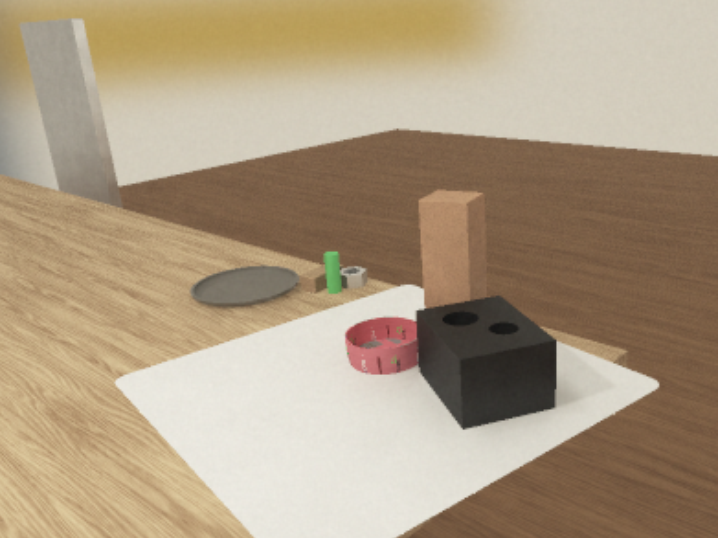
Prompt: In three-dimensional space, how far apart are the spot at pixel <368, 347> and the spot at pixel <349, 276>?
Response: 0.221 m.

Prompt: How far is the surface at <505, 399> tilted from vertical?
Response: 0 degrees.

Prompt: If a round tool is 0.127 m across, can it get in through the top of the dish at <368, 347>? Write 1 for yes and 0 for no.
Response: 0

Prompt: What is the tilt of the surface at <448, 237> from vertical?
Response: 0 degrees.

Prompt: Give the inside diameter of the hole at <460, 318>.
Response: 0.037 m.

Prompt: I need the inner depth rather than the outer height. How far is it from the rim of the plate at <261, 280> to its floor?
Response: 0.010 m.

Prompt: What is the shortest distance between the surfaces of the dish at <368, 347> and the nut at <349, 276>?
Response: 0.198 m.

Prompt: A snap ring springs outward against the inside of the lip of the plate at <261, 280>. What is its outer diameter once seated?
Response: 0.147 m.

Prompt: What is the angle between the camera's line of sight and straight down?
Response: 71 degrees.

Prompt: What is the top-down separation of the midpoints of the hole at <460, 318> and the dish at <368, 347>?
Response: 0.110 m.

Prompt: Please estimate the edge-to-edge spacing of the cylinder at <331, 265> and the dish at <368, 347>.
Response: 0.189 m.

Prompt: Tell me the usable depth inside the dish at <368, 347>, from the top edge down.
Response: 0.027 m.

